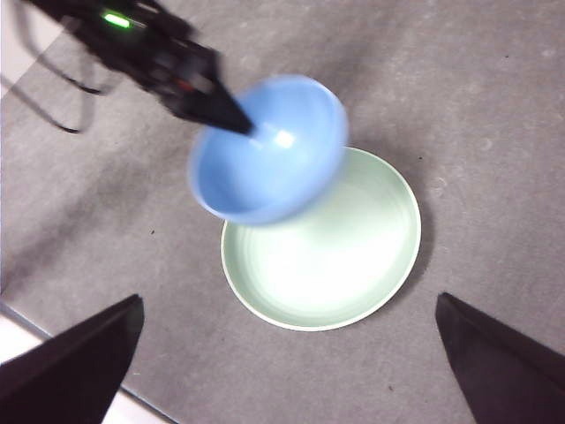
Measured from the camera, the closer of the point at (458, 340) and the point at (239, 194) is the point at (458, 340).
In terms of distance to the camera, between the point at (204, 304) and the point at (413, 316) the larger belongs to the point at (204, 304).
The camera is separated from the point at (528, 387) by 8.1 centimeters.
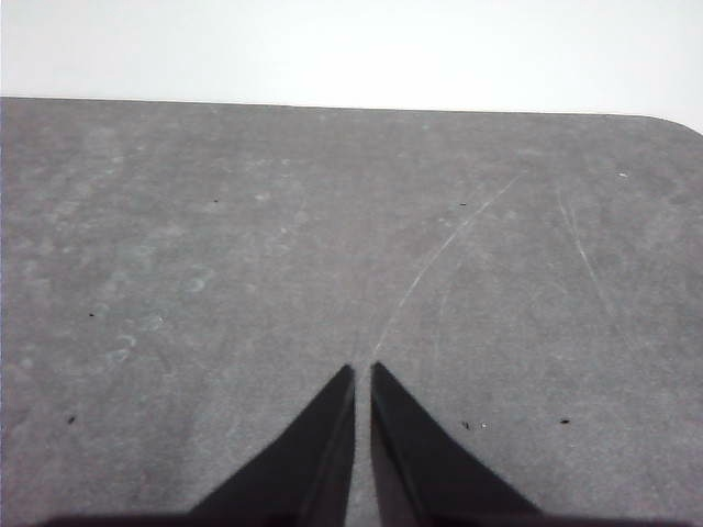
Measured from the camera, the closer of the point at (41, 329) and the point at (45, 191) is the point at (41, 329).
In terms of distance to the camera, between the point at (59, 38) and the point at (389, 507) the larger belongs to the point at (59, 38).
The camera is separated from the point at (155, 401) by 25.6 centimeters.
